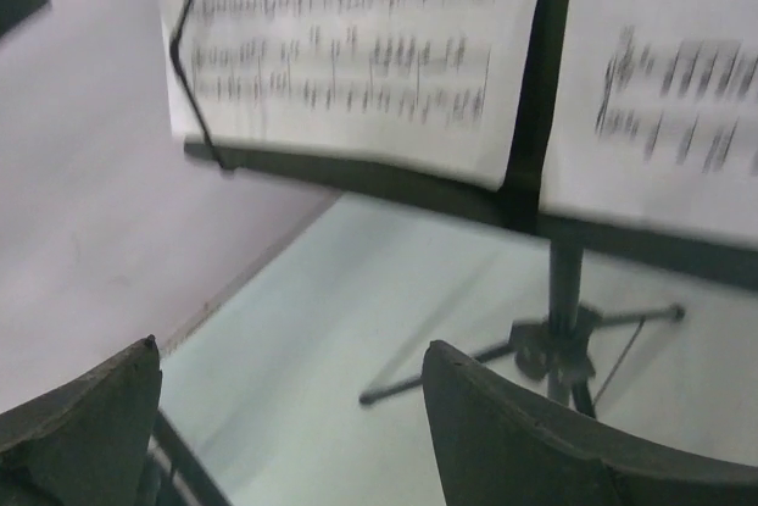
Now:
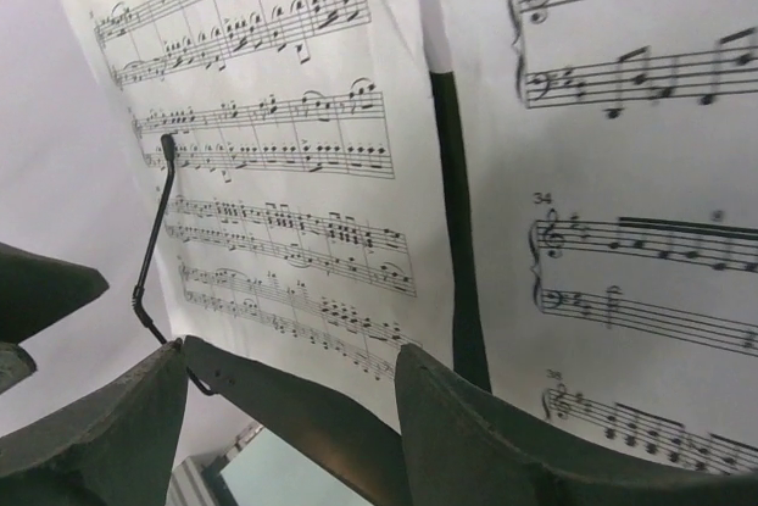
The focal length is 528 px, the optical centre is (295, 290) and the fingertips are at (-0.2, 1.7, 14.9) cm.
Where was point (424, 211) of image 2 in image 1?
out of view
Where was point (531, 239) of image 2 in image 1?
out of view
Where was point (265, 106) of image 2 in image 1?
out of view
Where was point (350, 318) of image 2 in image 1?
[405, 61]
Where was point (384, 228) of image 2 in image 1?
out of view
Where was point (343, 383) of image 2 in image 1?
[379, 145]
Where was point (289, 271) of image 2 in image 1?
[339, 24]
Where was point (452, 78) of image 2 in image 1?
out of view
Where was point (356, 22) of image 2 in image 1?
out of view
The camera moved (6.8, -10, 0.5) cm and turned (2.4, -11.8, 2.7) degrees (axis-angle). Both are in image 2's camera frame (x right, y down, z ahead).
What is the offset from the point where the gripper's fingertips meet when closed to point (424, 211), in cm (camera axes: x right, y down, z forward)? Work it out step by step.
Match in image 1: out of view, so can't triangulate
Depth ≈ 15.7 cm
Right of the camera = (x - centre x) × depth / focal length = (424 - 295) × 15.7 / 528 = 3.8 cm
Down from the camera = (y - centre y) × depth / focal length = (211 - 290) × 15.7 / 528 = -2.3 cm
Offset = (right, down, depth) - fingertips = (3.8, -2.3, 15.7) - (-0.2, 1.7, 14.9) = (4.0, -4.0, 0.8) cm
Between the fingers? no
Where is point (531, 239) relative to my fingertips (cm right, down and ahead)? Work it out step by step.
Match in image 1: out of view, so can't triangulate
Depth ≈ 14.0 cm
Right of the camera = (x - centre x) × depth / focal length = (531 - 295) × 14.0 / 528 = 6.3 cm
Down from the camera = (y - centre y) × depth / focal length = (239 - 290) × 14.0 / 528 = -1.4 cm
Offset = (right, down, depth) - fingertips = (6.3, -1.4, 14.0) - (-0.2, 1.7, 14.9) = (6.5, -3.1, -0.9) cm
Between the fingers? no
